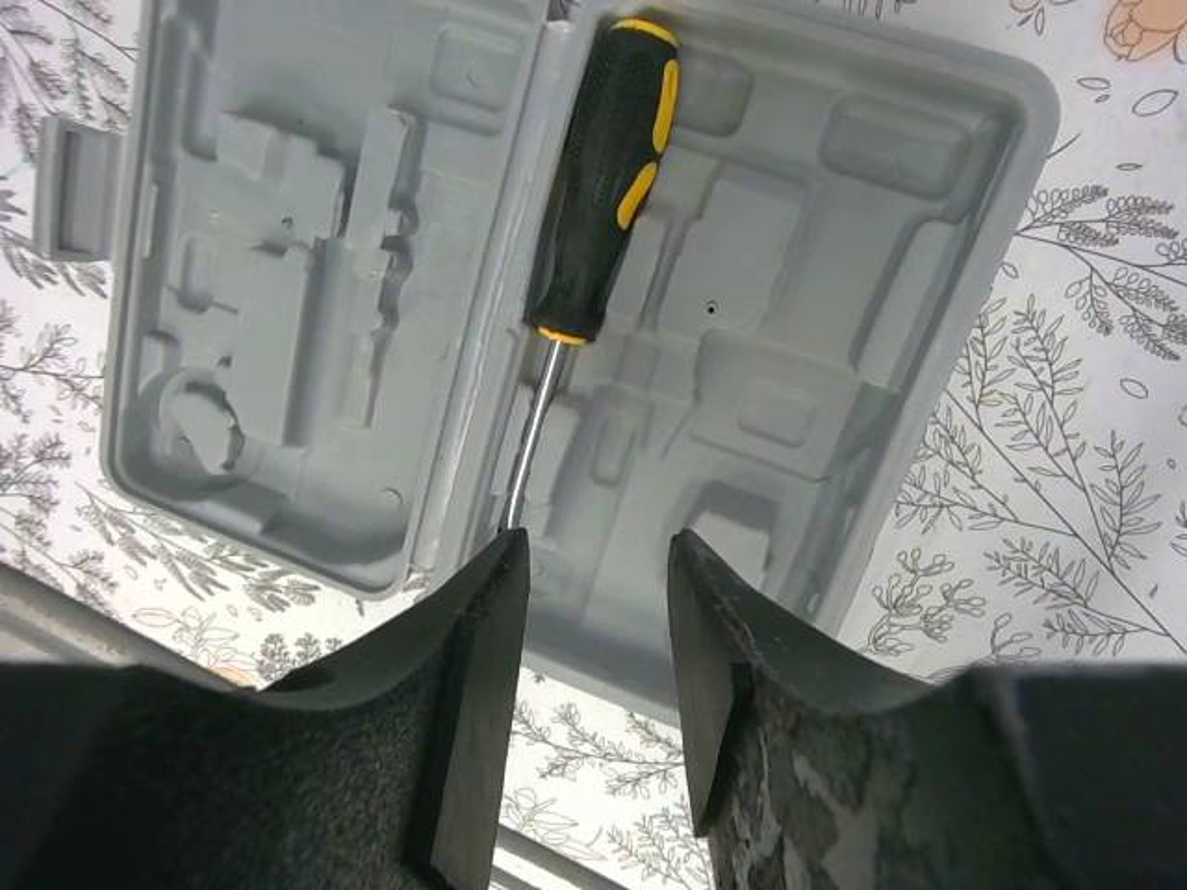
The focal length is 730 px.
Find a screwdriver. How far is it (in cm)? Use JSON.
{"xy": [603, 167], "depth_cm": 19.0}
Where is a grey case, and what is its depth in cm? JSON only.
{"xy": [872, 279], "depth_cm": 19.9}
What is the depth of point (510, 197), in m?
0.206
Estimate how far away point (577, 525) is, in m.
0.243
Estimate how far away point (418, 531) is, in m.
0.241
